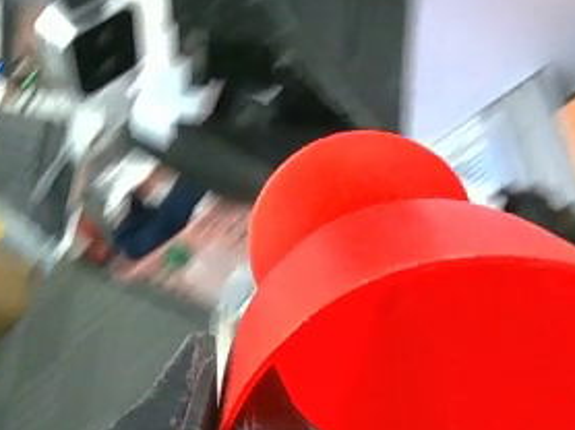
Which of the spot at pixel x=209, y=278 and the spot at pixel x=46, y=319 is the camera farther from? -> The spot at pixel x=46, y=319.
Tell me how far into the scene the spot at pixel x=108, y=317 sits, measured from the camera. Answer in cm. No need to be exact. -> 331 centimeters.
is the spot at pixel x=38, y=338 more distant from the lens than the spot at pixel x=214, y=216
True or false? -> True.
